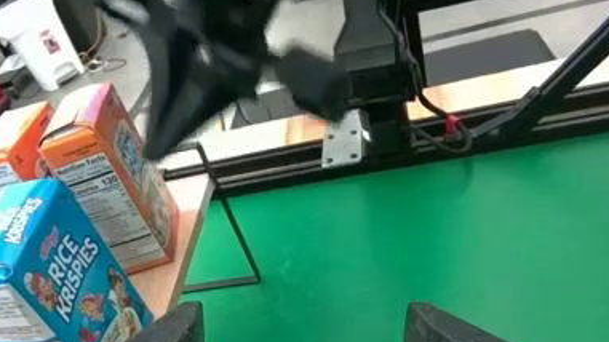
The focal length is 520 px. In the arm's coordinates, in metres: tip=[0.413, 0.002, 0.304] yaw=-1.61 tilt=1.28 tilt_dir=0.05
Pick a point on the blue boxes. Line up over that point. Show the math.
Blue boxes: pixel (24, 301)
Going straight down, the gripper lands: below the image
Gap right in the image ≈ -0.140 m
Gap up in the image ≈ 0.096 m
Image right, in the arm's axes = (cos(yaw), sin(yaw)) = (cos(-1.61), sin(-1.61)) = (-0.039, -0.999)
Image up, in the arm's axes = (-sin(yaw), cos(yaw)) = (0.999, -0.039)
Move = gap right · image right + gap up · image up = -0.140 · (-0.039, -0.999) + 0.096 · (0.999, -0.039) = (0.101, 0.136) m
New position = tip + move = (0.413, 0.002) + (0.101, 0.136) = (0.514, 0.138) m
Distance to move = √(0.101² + 0.136²) = 0.169 m
Lined up before moving (within 0.02 m)? 0.169 ≥ 0.02, so no
